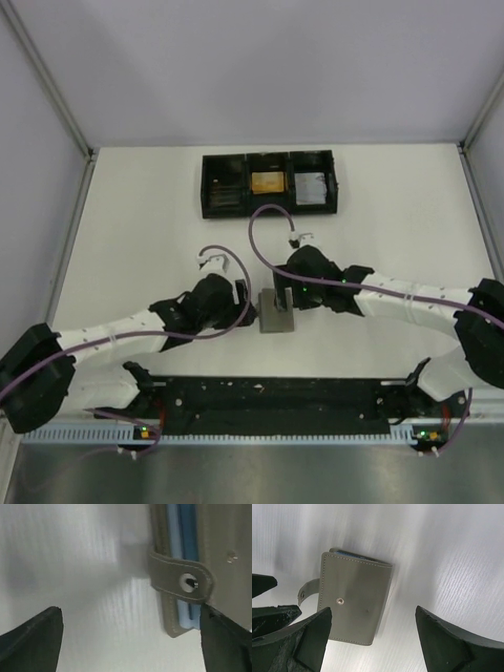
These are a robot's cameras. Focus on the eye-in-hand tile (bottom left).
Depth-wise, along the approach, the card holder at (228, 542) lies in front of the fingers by 0.044 metres.
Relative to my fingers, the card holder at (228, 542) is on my right.
